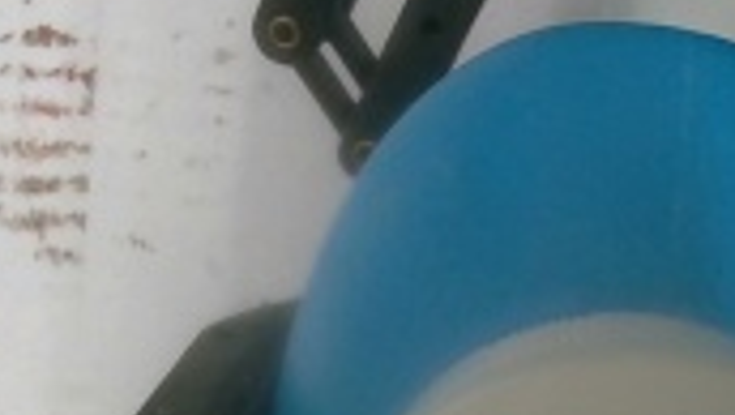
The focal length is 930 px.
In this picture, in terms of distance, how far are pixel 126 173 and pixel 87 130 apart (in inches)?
0.64

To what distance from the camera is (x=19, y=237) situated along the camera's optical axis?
290 mm

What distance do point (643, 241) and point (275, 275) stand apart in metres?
0.216

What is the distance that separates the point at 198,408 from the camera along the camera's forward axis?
0.083 m

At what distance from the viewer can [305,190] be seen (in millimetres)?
279

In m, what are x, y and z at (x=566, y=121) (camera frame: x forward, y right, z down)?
(0.078, 0.017, -0.007)

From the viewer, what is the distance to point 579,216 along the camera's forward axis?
73 millimetres

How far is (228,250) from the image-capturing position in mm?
282

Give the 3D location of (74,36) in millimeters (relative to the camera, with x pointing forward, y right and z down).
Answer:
(284, -83, -48)

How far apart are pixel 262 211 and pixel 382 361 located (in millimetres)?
208

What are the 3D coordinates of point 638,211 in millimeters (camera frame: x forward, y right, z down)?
(72, 22, 0)

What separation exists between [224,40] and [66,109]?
5.1 cm

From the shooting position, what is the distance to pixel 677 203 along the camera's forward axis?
72 mm

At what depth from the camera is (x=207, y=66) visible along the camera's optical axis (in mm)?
280

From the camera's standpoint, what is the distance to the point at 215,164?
0.923ft

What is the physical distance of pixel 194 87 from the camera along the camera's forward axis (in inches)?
11.06

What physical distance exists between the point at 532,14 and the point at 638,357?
22.2 centimetres

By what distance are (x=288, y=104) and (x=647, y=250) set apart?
215 millimetres
